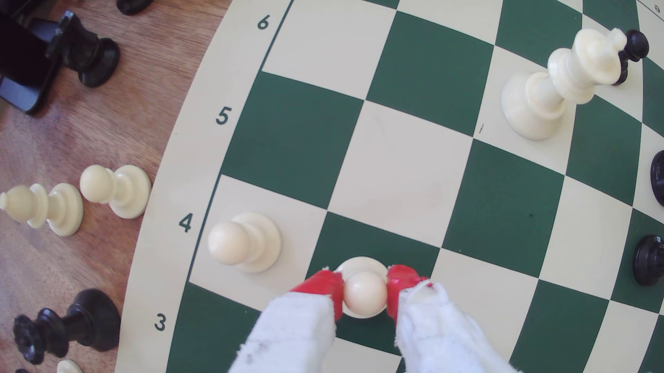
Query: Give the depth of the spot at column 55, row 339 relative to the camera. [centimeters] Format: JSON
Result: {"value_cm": 9.1}
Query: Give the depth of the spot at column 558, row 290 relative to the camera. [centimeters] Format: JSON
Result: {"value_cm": 12.8}
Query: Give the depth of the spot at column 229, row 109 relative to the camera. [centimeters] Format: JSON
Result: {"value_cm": 13.4}
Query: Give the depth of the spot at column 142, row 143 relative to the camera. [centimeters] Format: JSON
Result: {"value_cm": 13.5}
